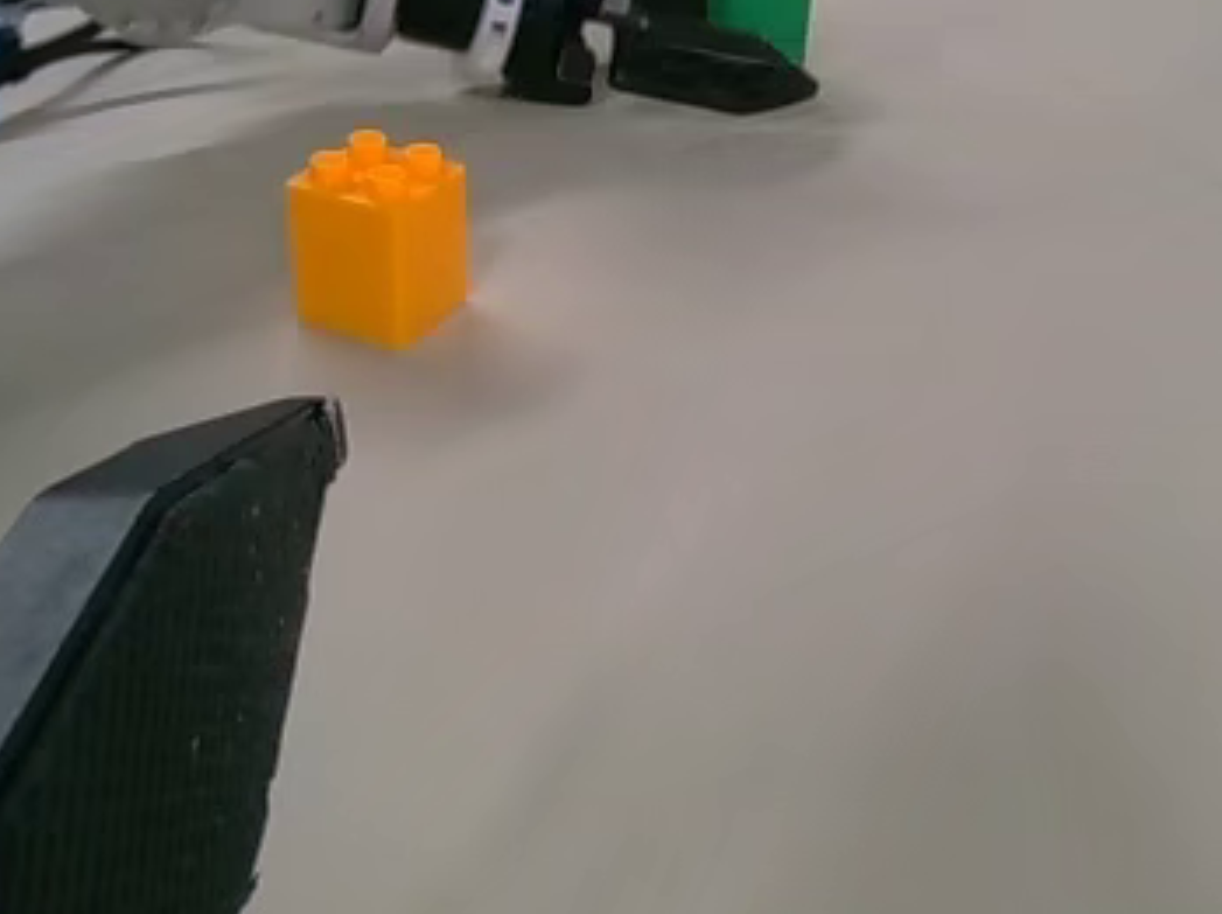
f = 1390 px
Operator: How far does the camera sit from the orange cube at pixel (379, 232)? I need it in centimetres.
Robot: 32.7 centimeters
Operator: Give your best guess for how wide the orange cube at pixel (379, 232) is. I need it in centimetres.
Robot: 4.3 centimeters
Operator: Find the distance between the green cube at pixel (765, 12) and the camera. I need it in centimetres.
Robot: 52.3 centimeters
